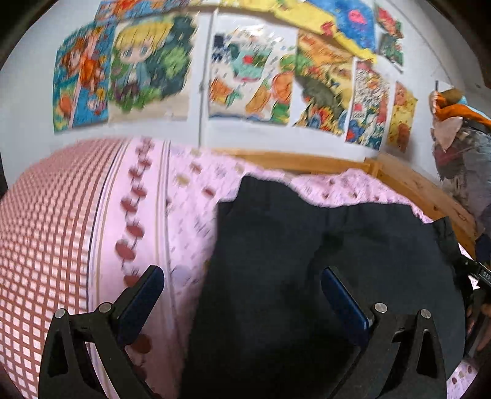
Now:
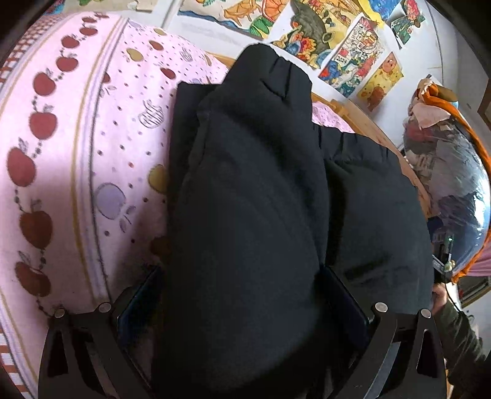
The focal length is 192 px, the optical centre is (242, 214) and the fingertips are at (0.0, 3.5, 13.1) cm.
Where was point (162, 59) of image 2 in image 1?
[202, 179]
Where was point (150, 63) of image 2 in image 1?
[194, 185]
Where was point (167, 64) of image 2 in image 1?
[207, 184]
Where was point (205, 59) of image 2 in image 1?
[236, 168]
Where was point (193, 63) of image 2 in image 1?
[227, 177]
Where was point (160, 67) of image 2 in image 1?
[202, 188]
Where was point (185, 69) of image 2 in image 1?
[221, 184]
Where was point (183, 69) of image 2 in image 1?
[219, 185]
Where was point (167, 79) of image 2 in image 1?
[209, 196]
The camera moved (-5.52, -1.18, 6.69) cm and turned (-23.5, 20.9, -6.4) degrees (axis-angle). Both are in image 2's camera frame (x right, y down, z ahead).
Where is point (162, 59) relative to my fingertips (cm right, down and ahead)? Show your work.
In image 1: (202, 179)
Lens distortion: too large to triangulate
Estimated depth ~ 12.9 cm
Right of the camera ~ -7.9 cm
Down from the camera ~ -15.3 cm
From the fingertips = (right, down, depth) - fingertips = (-7.9, -15.3, 12.9) - (0.0, 3.5, 13.1) = (-7.9, -18.8, -0.2) cm
Between the fingers? no
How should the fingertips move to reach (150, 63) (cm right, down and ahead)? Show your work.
In image 1: (194, 185)
Lens distortion: too large to triangulate
Estimated depth ~ 11.3 cm
Right of the camera ~ -8.1 cm
Down from the camera ~ -13.3 cm
From the fingertips = (right, down, depth) - fingertips = (-8.1, -13.3, 11.3) - (0.0, 3.5, 13.1) = (-8.1, -16.8, -1.8) cm
Between the fingers? no
